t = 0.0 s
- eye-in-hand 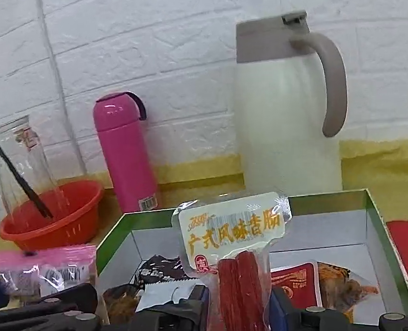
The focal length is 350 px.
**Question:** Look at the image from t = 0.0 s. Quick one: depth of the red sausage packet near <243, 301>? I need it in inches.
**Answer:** 5.3 inches

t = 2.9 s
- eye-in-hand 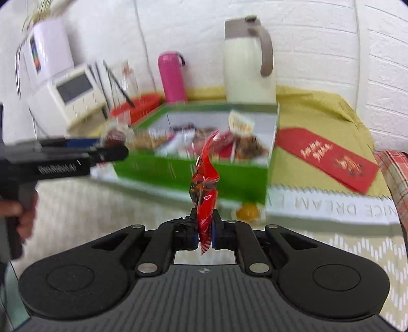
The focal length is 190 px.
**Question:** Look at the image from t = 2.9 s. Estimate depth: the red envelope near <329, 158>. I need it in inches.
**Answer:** 11.4 inches

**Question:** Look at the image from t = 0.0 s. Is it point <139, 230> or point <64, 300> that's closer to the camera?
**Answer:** point <64, 300>

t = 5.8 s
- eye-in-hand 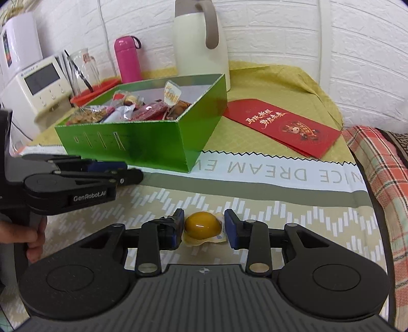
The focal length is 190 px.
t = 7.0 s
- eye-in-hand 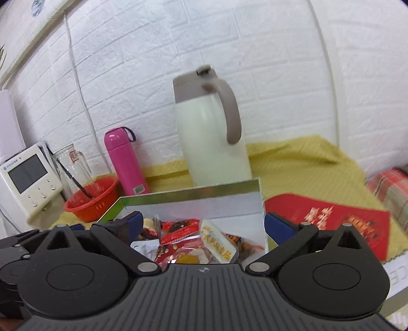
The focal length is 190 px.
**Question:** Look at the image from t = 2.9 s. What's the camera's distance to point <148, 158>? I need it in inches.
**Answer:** 10.7 inches

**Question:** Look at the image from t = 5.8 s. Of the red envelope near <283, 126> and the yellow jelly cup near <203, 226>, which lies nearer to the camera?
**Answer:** the yellow jelly cup

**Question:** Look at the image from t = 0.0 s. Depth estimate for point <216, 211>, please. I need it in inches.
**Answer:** 6.8 inches

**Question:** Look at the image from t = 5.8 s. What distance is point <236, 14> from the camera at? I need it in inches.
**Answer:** 14.9 inches

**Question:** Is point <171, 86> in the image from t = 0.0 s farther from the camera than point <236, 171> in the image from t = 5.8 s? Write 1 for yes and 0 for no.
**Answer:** 1

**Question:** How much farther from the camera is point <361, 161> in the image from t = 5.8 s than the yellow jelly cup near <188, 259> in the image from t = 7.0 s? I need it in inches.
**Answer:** 7.0 inches

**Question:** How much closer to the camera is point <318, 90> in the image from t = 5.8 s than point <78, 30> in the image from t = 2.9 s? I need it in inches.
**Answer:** 5.6 inches

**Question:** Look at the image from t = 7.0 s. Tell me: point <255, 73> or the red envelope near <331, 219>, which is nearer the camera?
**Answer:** the red envelope near <331, 219>

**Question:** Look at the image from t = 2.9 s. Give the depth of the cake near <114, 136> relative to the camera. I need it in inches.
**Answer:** 8.0 inches

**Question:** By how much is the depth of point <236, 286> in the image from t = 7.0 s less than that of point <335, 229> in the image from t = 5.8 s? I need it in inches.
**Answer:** 3.7 inches

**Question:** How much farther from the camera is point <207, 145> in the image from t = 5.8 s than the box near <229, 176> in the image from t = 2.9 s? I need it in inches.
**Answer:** 1.6 inches

